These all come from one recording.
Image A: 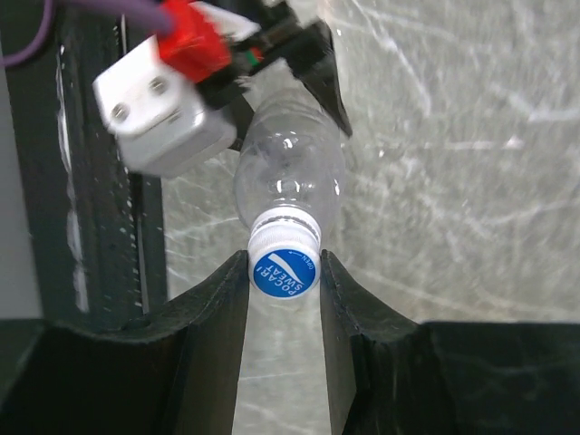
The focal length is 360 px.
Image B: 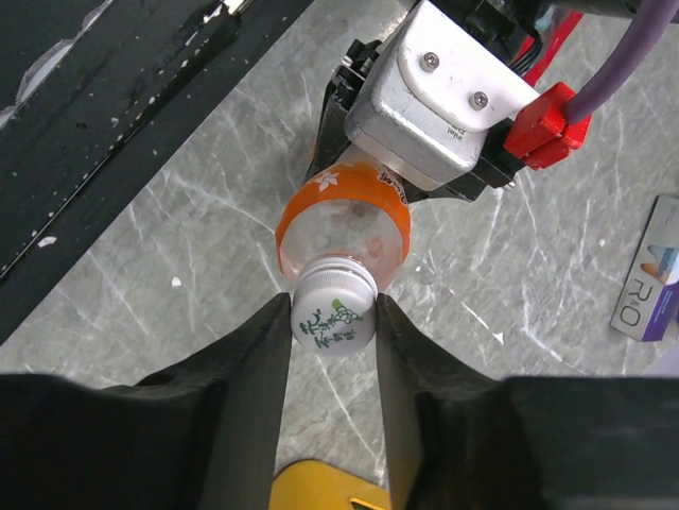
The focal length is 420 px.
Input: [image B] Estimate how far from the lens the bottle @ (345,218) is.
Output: 16.9 cm.
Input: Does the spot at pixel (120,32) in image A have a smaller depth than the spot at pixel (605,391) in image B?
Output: No.
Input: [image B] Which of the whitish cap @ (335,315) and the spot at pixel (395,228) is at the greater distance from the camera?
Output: The spot at pixel (395,228).
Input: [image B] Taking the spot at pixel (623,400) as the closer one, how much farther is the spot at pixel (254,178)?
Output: 33.7 cm.
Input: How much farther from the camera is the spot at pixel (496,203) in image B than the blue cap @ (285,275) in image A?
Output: 31.8 cm.
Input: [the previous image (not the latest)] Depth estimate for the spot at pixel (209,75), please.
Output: 12.5 cm.
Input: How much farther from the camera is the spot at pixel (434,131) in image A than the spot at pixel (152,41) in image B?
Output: 10.4 cm.
